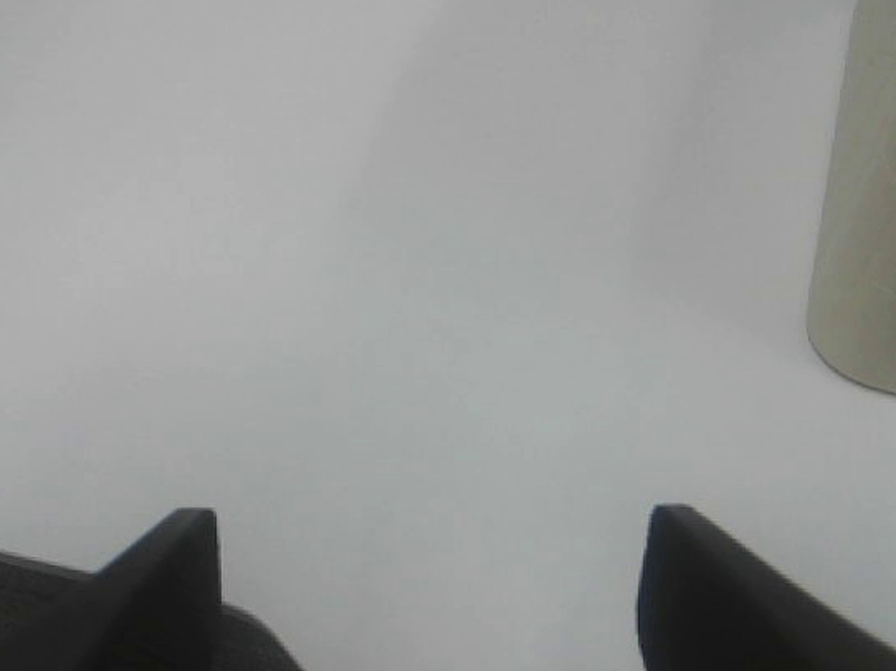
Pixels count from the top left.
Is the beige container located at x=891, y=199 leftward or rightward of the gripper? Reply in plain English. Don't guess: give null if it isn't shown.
For the beige container located at x=891, y=199, it's right.
